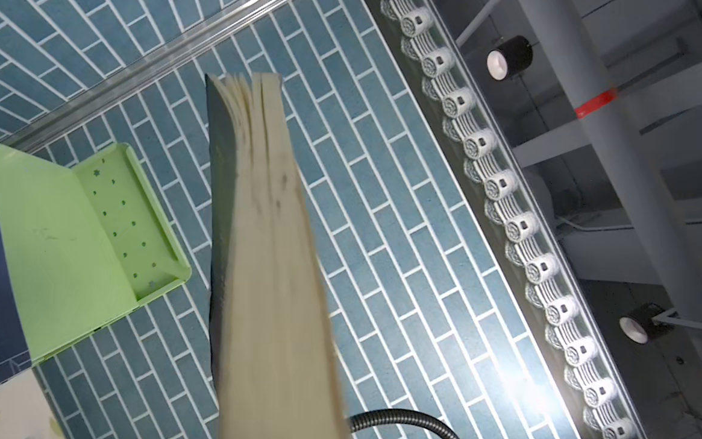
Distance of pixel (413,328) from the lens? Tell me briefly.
Roughly 77.7 cm from the viewpoint.
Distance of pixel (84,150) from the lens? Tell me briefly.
Roughly 68.6 cm from the viewpoint.
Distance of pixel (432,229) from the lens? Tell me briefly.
Roughly 79.2 cm from the viewpoint.
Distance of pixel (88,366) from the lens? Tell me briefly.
Roughly 66.7 cm from the viewpoint.
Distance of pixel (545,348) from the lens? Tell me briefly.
Roughly 81.5 cm from the viewpoint.
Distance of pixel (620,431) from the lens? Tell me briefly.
Roughly 83.6 cm from the viewpoint.
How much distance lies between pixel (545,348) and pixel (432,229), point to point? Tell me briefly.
Estimated: 28.2 cm.
